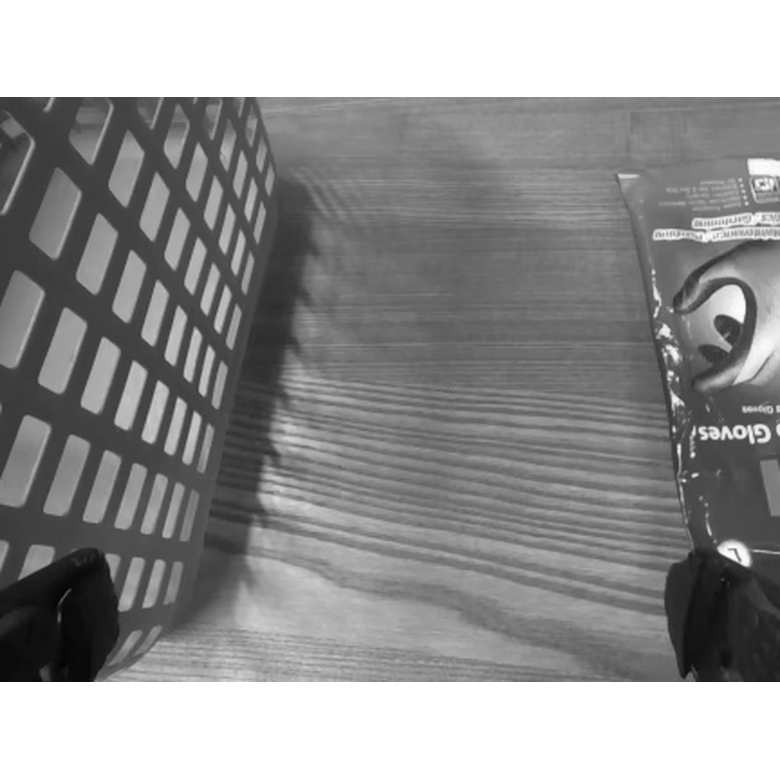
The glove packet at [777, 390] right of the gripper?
yes
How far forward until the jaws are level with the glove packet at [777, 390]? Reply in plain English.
Looking down the gripper's axis, the fingertips are behind the glove packet at [777, 390] by 21.5 centimeters.
